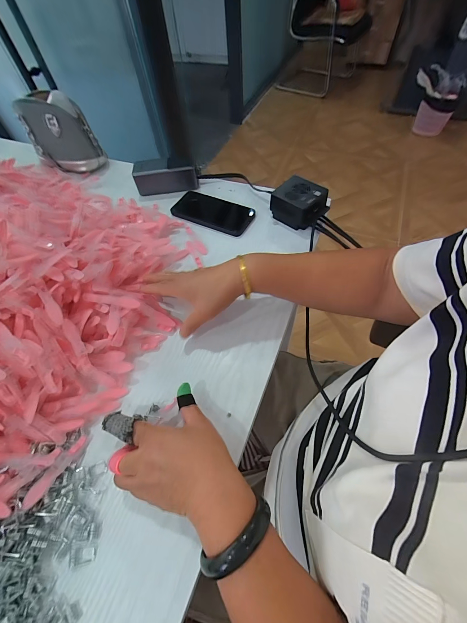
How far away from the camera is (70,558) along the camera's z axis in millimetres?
264

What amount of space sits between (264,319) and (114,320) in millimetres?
205

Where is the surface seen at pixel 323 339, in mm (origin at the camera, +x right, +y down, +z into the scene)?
(385, 121, 1157)

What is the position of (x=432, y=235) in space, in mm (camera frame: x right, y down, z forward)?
(1315, -501, 1792)

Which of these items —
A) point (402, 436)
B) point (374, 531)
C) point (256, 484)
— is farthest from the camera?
point (256, 484)

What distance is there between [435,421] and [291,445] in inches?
8.70

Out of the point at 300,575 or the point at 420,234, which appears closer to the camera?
the point at 300,575

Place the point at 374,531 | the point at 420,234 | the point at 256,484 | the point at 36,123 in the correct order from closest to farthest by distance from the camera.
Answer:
the point at 374,531 → the point at 256,484 → the point at 36,123 → the point at 420,234

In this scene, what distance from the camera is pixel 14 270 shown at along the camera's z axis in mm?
339

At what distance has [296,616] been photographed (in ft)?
0.643

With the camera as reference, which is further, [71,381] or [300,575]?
[71,381]

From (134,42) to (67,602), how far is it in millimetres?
1523

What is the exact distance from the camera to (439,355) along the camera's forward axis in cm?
21.9

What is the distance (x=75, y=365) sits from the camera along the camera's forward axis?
0.341 m

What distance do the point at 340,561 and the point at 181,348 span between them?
26.9cm

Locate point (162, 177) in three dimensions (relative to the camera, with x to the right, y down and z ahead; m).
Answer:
(-0.147, -0.275, 0.557)

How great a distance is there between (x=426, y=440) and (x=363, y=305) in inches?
7.15

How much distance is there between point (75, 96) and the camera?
1.562 m

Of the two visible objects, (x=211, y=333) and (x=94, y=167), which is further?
(x=94, y=167)

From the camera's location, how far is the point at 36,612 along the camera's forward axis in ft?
0.789

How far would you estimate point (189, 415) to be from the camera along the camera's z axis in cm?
29.3

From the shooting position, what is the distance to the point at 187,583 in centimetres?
24.9

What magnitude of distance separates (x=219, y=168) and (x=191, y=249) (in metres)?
1.952
